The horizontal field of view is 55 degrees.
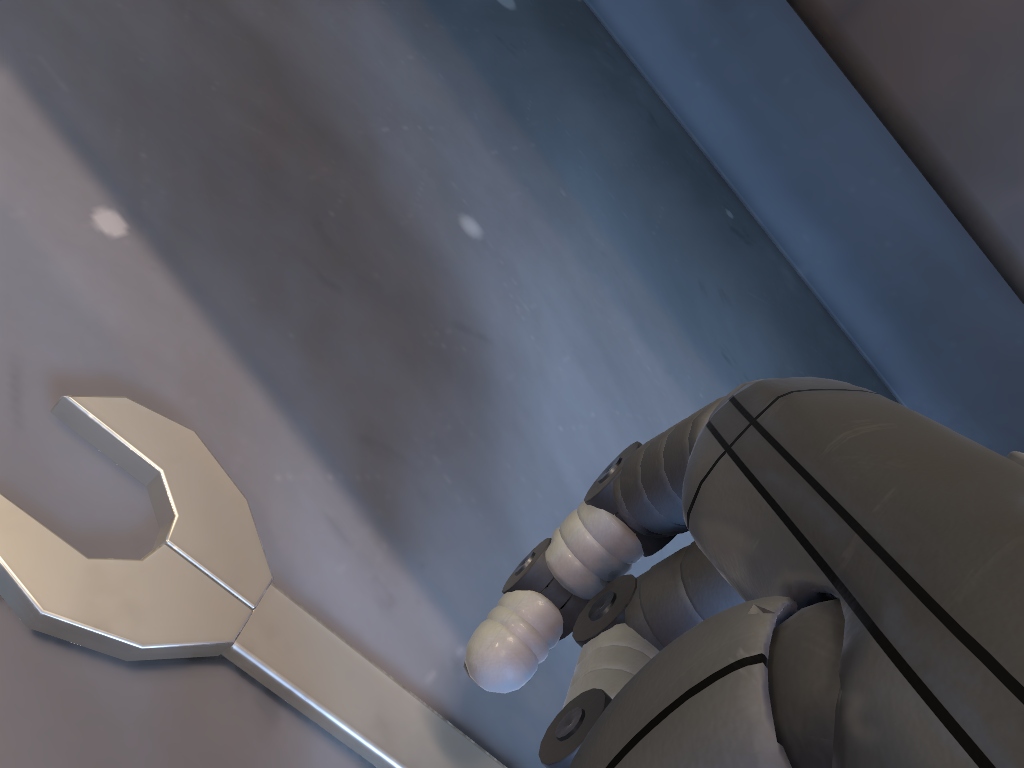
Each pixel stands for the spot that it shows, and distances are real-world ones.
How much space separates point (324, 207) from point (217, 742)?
0.407ft

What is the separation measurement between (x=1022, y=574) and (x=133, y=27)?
21.1 centimetres

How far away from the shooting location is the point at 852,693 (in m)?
0.067

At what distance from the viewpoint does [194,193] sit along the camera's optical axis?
0.657ft

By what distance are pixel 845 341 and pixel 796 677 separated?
1.170 feet

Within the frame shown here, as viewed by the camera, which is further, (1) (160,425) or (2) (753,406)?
(1) (160,425)

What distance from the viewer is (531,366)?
248 millimetres

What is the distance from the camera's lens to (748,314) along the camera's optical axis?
356mm

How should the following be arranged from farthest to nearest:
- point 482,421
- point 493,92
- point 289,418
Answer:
point 493,92, point 482,421, point 289,418

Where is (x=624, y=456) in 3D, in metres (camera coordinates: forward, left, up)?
(0.156, -0.018, -0.012)

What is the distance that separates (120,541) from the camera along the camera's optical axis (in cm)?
15.1

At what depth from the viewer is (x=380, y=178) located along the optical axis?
247 mm

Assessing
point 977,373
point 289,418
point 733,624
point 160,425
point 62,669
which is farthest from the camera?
point 977,373

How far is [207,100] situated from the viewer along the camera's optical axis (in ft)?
0.715

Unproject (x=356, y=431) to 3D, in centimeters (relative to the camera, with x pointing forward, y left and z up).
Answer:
(19.6, 3.1, -1.0)

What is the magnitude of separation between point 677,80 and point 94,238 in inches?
11.34

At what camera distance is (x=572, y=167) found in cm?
32.2

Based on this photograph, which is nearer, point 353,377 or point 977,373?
point 353,377

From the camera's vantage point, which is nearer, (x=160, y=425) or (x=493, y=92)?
(x=160, y=425)

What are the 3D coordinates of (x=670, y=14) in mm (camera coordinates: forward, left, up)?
(397, -65, 150)

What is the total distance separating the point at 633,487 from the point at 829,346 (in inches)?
10.83

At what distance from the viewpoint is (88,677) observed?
5.41 inches

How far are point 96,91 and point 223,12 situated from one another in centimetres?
5.4
